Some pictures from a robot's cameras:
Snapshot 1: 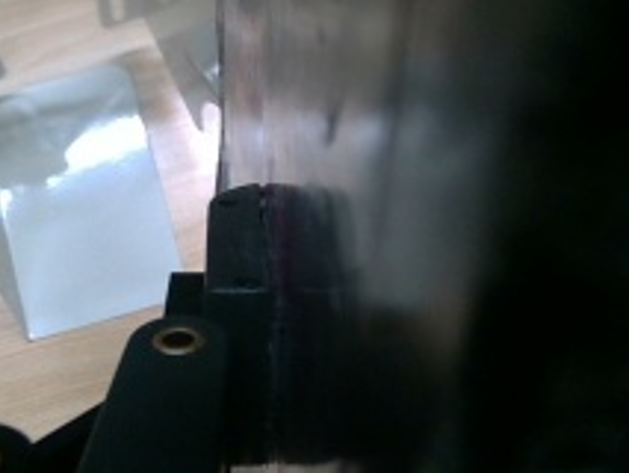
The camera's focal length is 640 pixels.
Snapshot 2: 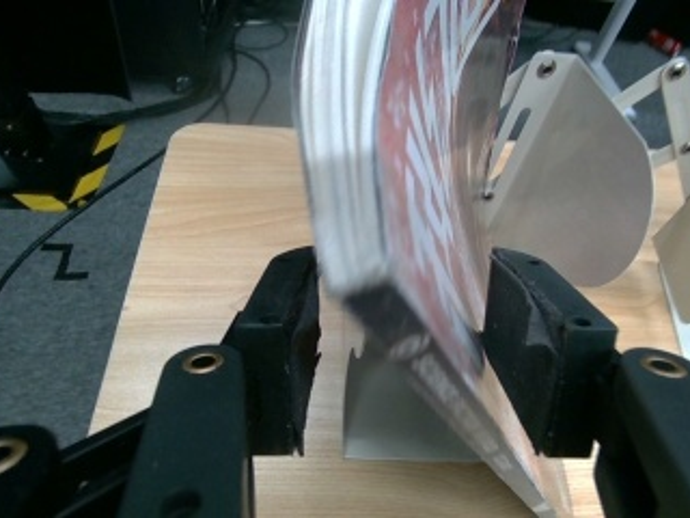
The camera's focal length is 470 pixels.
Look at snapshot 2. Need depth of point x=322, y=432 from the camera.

259 millimeters

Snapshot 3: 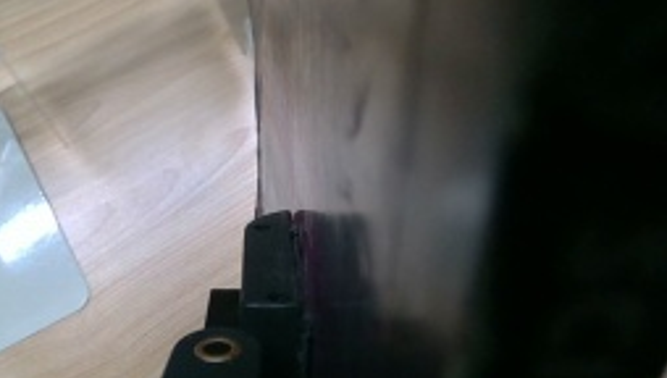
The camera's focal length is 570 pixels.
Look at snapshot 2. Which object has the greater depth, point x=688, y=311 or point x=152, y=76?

point x=152, y=76

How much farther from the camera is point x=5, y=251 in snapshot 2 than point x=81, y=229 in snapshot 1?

730 millimeters

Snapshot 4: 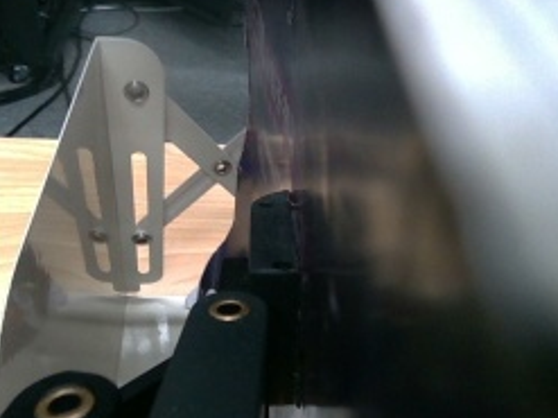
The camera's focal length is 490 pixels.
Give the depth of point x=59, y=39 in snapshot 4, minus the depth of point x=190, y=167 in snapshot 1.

1093 millimeters

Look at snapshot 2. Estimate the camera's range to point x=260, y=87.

1506 millimeters

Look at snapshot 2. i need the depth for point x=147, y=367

273 millimeters

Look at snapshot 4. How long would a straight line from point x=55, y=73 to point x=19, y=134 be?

274 millimeters

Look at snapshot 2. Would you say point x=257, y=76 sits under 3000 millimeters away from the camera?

yes

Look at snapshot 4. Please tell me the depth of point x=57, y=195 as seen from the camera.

144 millimeters

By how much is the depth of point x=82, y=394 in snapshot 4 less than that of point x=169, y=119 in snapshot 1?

278 millimeters

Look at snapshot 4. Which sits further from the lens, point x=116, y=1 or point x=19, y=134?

point x=116, y=1

